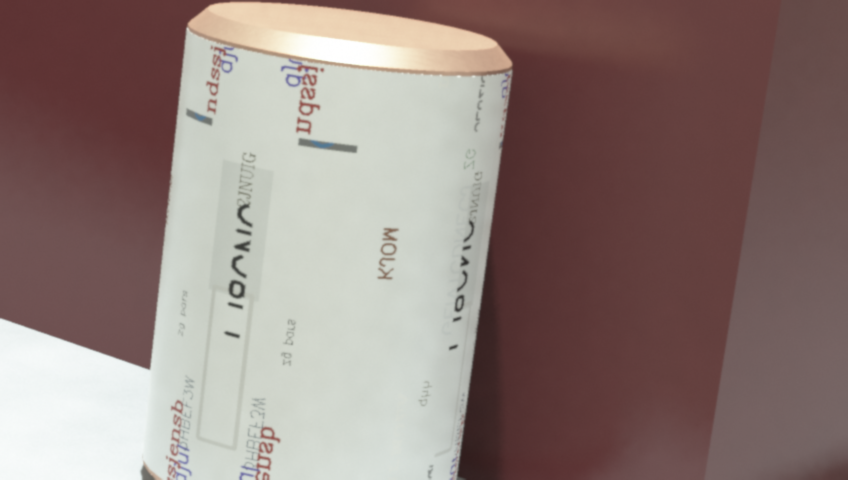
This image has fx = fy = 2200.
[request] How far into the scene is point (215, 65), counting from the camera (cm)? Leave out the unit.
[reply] 47.6
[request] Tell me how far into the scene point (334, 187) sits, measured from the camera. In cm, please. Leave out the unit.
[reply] 46.8
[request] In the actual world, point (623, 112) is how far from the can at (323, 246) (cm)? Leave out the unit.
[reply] 8.2
